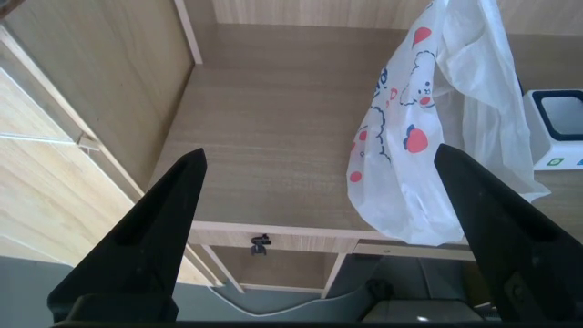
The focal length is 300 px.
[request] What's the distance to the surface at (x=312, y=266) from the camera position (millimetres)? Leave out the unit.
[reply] 978
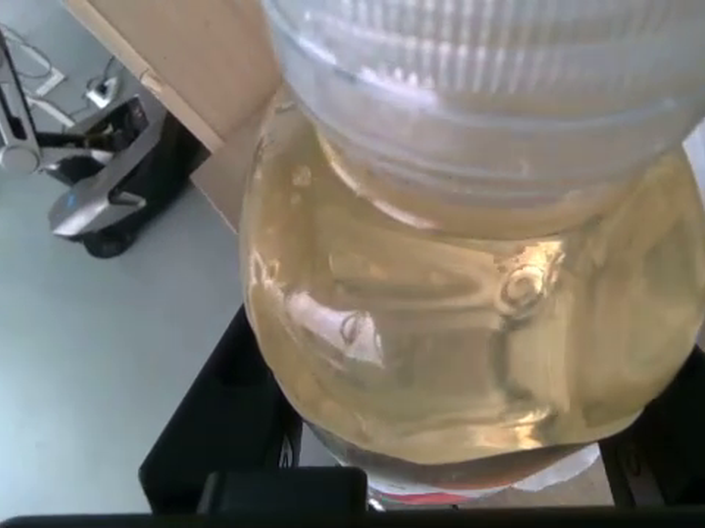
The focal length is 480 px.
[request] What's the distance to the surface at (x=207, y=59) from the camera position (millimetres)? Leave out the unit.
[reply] 588
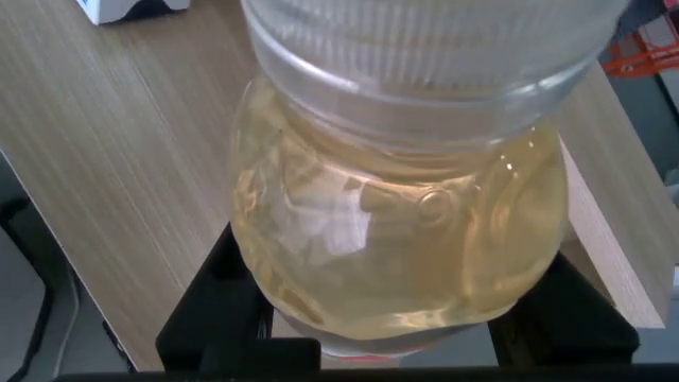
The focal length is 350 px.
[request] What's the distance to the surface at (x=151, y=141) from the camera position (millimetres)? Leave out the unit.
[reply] 366
